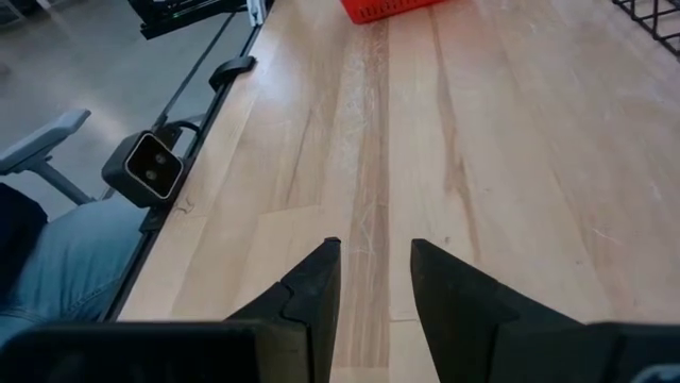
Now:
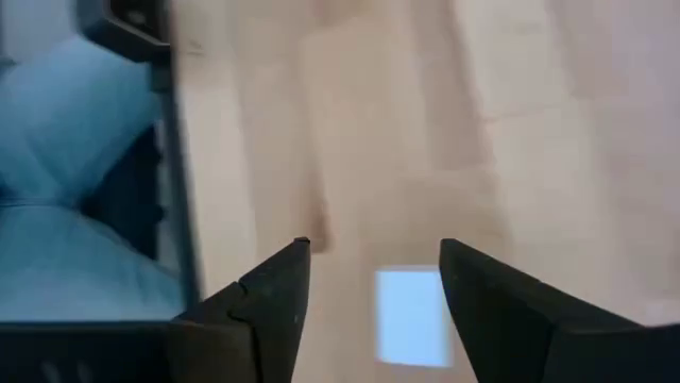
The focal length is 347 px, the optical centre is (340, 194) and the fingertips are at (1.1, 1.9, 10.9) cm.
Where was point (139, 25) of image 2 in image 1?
[149, 180]
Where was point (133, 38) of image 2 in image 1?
[142, 189]
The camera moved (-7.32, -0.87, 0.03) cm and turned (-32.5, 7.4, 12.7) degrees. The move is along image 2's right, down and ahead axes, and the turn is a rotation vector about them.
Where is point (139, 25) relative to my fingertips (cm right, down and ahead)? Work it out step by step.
Same point in image 1: (149, 180)
Lens distortion: small
Without the rotation = (149, 180) rotated by (32.5, -7.4, -12.7) degrees = (19, 9)
Disparity in x = 19 - 139 = -120 px
Pixels from centre = 19 - 340 = -321 px
Depth = (focal length * move right - pixels from centre * move ahead) / disparity = (347 * (-7.32) - (-321) * 0.03) / (-120) = (-2540.04 - (-9.63)) / (-120) = -2530.41 / (-120) = 21.1 cm
Right of the camera ~ -12.4 cm
Down from the camera ~ -10.4 cm
Offset = (right, down, depth) - fingertips = (-12.4, -10.4, 21.1) - (1.1, 1.9, 10.9) = (-13.5, -12.3, 10.2) cm
Would the fingertips close on that exact spot? no
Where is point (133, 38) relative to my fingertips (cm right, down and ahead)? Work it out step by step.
Same point in image 1: (142, 189)
Lens distortion: small
Without the rotation = (142, 189) rotated by (32.5, -7.4, -12.7) degrees = (18, 23)
Disparity in x = 18 - 133 = -115 px
Pixels from centre = 18 - 340 = -322 px
Depth = (focal length * move right - pixels from centre * move ahead) / disparity = (347 * (-7.32) - (-322) * 0.03) / (-115) = (-2540.04 - (-9.66)) / (-115) = -2530.38 / (-115) = 22.0 cm
Right of the camera ~ -13.3 cm
Down from the camera ~ -10.0 cm
Offset = (right, down, depth) - fingertips = (-13.3, -10.0, 22.0) - (1.1, 1.9, 10.9) = (-14.4, -11.9, 11.1) cm
Would the fingertips close on that exact spot? no
